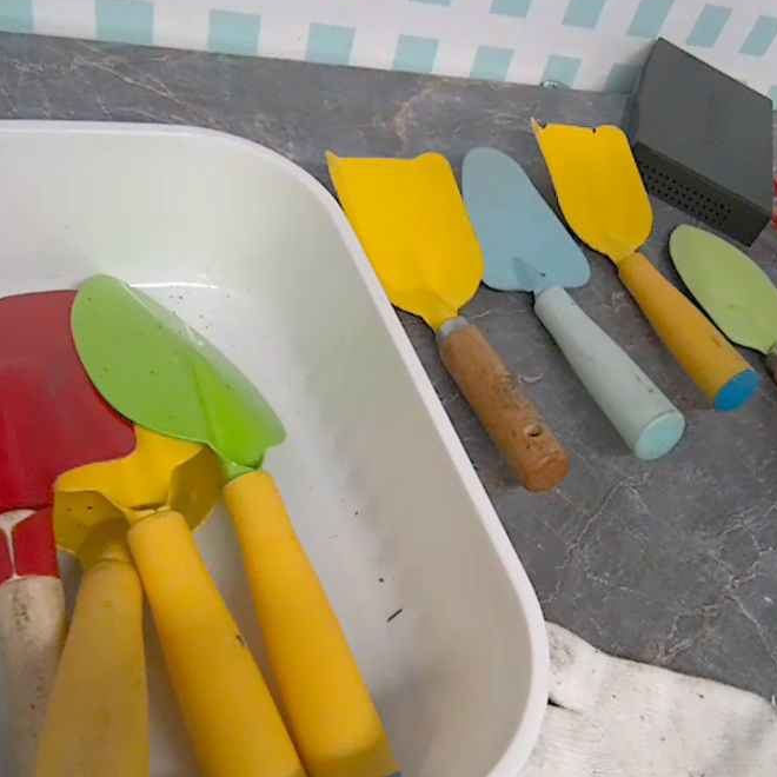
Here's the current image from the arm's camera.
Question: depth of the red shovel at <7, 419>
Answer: 235mm.

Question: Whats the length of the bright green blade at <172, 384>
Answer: 84mm.

